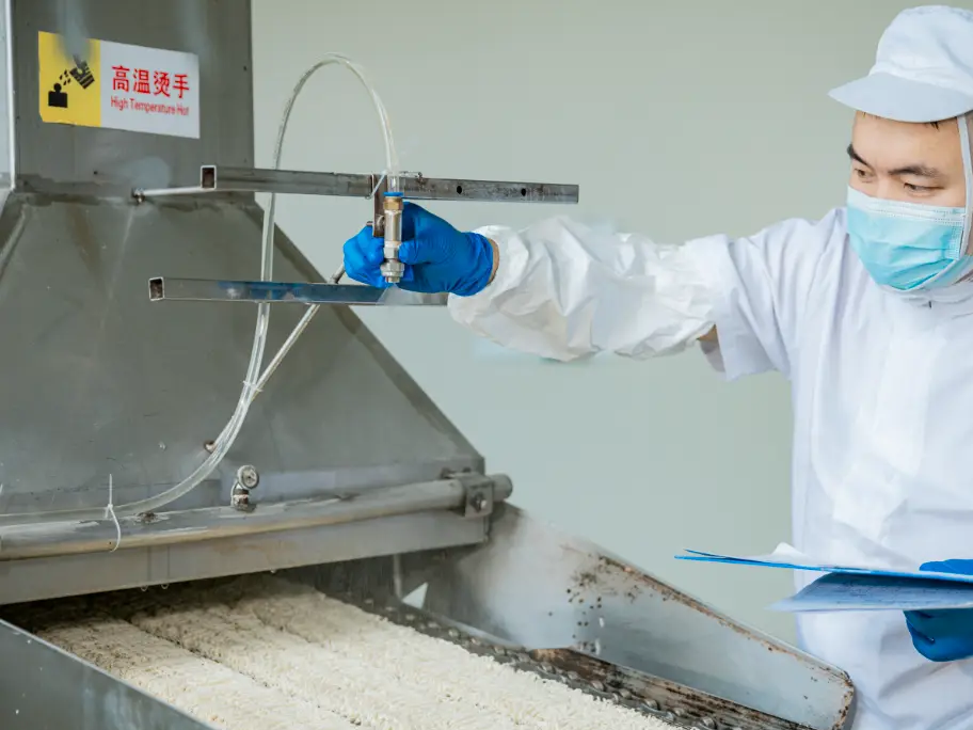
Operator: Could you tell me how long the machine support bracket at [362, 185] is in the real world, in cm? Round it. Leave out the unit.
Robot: 38
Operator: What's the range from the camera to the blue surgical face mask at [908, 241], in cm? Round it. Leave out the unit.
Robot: 167
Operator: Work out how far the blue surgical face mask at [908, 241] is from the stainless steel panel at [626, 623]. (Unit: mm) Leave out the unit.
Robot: 476
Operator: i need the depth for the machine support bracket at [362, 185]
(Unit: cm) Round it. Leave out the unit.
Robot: 161
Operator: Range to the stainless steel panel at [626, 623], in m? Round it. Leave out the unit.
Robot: 1.85
